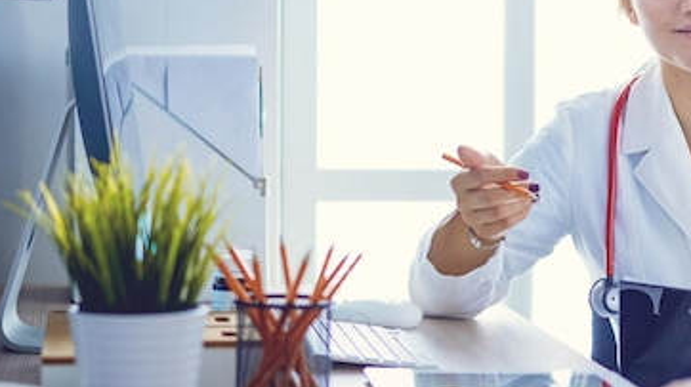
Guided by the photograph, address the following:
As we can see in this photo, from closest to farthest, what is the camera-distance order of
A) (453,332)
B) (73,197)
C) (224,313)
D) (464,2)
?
(73,197) → (224,313) → (453,332) → (464,2)

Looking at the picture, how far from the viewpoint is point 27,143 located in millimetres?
2286

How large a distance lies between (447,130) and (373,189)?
18 cm

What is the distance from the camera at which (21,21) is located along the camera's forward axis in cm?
228

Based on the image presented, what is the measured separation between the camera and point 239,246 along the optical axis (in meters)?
2.22

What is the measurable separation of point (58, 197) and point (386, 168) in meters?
0.73

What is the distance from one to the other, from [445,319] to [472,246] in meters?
0.12

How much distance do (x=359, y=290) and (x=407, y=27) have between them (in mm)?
503

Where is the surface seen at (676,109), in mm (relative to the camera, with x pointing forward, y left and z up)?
(2126, -506, 129)

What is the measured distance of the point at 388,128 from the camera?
2.59 m

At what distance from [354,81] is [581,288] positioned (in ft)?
1.95

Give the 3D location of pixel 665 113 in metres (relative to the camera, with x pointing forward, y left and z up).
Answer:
(2.09, -0.48, 0.12)

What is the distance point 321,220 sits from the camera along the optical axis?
8.42 feet

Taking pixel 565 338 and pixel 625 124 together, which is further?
pixel 565 338

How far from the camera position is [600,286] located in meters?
1.74

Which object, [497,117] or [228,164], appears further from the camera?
[497,117]

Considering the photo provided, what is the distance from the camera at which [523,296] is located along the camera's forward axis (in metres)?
2.62

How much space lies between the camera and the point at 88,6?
1.26 meters

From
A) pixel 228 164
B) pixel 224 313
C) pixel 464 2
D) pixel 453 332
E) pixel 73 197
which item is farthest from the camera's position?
pixel 464 2

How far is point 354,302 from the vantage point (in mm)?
1682

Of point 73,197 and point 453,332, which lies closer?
point 73,197

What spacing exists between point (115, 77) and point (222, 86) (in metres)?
0.47

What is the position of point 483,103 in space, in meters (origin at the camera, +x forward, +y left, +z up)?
(2.60, -0.26, 0.17)
